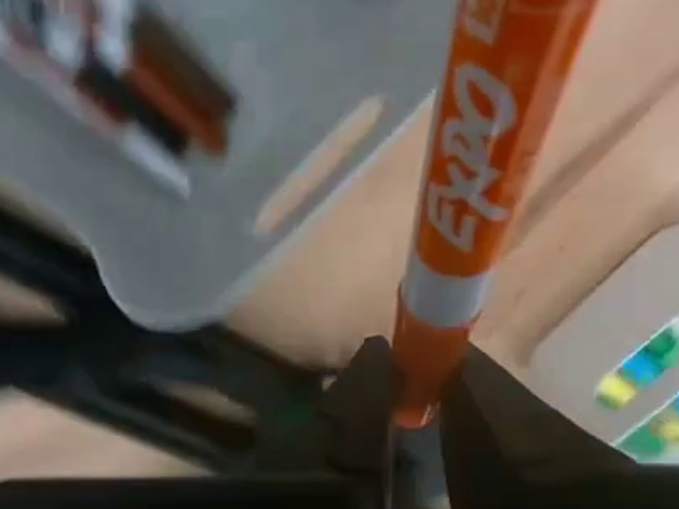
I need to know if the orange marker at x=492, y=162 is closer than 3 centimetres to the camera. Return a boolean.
False
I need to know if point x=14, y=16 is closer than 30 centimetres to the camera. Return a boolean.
True
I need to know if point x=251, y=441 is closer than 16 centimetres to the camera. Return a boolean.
False
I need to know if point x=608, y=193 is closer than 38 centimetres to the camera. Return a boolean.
True
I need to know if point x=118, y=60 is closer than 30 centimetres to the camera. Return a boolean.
True
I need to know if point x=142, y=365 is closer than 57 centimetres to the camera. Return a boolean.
True
